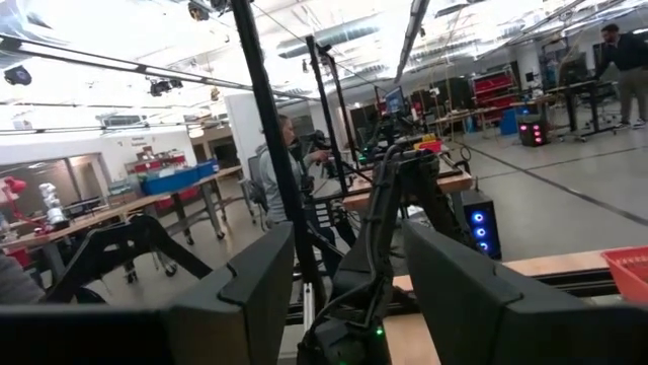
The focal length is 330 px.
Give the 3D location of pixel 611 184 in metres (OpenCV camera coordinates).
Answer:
(2.928, 0.042, 3.308)

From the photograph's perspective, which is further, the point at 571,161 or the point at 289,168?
the point at 571,161

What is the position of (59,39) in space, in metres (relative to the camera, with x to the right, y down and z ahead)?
(-2.352, -1.257, 2.918)

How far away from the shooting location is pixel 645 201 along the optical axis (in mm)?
2779

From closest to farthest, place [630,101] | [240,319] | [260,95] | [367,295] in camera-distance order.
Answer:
[240,319]
[367,295]
[260,95]
[630,101]

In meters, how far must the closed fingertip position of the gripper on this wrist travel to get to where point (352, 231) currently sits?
2.79

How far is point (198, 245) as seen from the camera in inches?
179.31

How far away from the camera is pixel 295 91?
5430mm

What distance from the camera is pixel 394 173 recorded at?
20.81 inches

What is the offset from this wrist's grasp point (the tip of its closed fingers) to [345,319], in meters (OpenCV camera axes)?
(0.020, 0.165, 0.322)

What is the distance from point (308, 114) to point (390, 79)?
1.51 metres

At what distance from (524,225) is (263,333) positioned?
339.4cm

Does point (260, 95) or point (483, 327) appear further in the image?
point (260, 95)

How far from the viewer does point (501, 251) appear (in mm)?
2563

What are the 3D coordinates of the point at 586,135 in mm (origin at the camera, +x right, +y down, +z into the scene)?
(4189, -705, 5167)

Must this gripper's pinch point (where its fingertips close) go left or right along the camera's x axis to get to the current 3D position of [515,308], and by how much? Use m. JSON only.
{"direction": "right", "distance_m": 0.023}

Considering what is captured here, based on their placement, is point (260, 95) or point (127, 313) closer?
point (127, 313)

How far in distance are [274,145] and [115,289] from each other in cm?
390.5

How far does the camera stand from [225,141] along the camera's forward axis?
5.58 metres

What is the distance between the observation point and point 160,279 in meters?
3.72

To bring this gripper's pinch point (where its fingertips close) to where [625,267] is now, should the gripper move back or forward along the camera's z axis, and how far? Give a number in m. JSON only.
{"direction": "forward", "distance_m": 0.320}

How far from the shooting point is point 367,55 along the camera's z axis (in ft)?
17.51

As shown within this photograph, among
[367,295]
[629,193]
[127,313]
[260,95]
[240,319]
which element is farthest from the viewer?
[629,193]

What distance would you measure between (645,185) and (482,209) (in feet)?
6.42

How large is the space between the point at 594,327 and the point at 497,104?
641.3cm

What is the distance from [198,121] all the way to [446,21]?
14.060 feet

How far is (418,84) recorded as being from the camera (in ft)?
18.42
